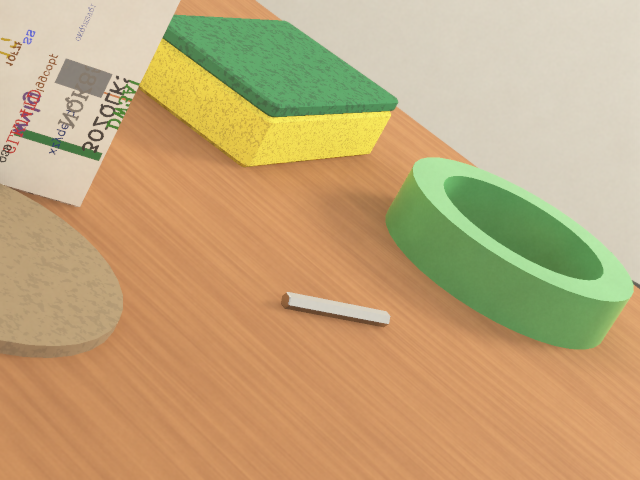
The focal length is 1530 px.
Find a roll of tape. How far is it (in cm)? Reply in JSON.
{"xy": [499, 269], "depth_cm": 58.9}
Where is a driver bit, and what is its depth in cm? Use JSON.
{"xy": [335, 309], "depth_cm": 52.1}
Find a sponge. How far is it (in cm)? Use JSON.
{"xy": [264, 91], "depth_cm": 60.3}
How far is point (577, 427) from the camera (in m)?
0.54
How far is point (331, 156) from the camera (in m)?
0.67
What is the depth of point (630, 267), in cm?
364.9
